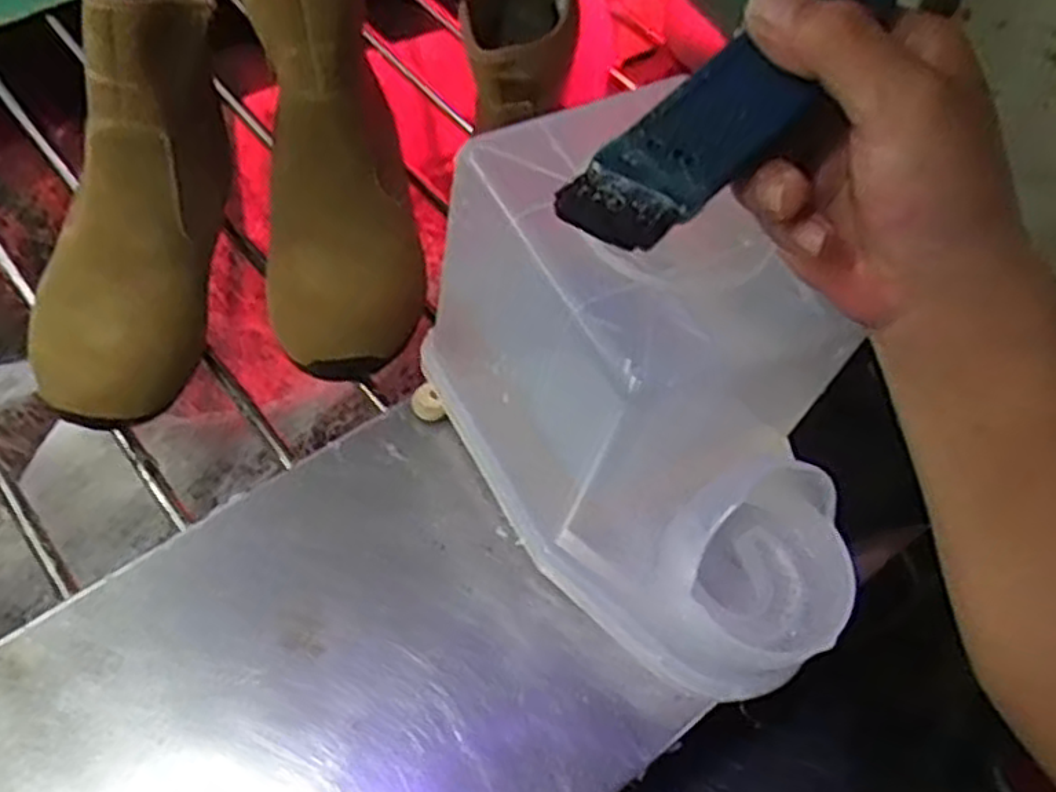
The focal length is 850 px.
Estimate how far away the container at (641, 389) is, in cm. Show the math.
Opposite edges: (462, 146), (836, 644)
True size ≈ 29.5 cm
Apparent size = √((836 - 462)² + (644 - 146)²) = 623 px
Depth = focal length · true size / apparent size = 850 · 29.5 / 623 = 40.2 cm
